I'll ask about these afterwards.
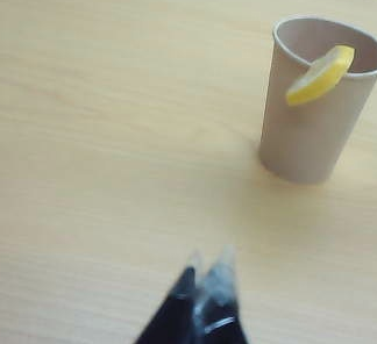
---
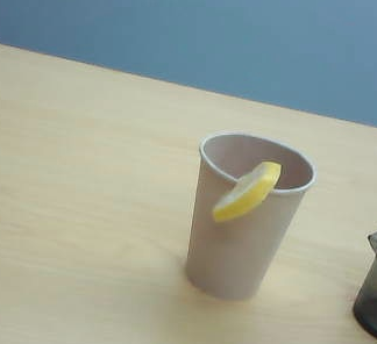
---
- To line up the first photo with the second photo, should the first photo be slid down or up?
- down
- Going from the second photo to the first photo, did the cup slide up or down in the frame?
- up
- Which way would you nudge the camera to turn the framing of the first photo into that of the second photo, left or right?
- right
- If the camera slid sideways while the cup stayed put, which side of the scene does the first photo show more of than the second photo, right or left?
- left
